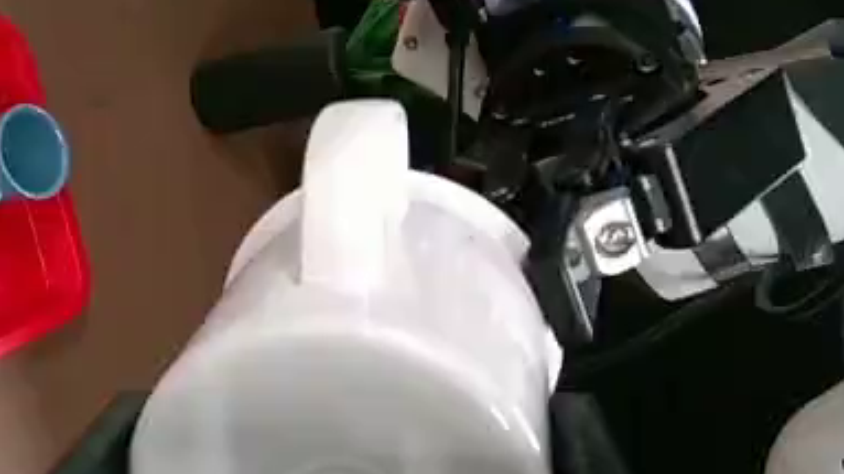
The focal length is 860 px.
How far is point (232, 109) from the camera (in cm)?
101.0
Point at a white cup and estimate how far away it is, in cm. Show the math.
Location: (342, 472)
Endpoints: (167, 372), (550, 393)
Size in the image = √((550 − 167)² + (393 − 372)²) = 384 px
Actual size ≈ 5.8 cm
Distance = focal length × actual size / size in the image = 860 × 5.8 / 384 = 13.0 cm
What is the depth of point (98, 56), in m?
0.868
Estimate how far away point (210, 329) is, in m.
0.125
